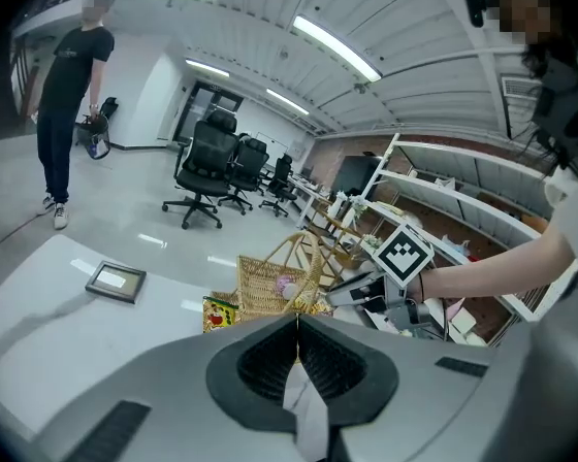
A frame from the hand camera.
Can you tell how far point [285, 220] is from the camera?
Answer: 3.10 m
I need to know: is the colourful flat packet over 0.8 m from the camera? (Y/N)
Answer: N
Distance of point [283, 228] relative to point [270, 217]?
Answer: 0.40 m
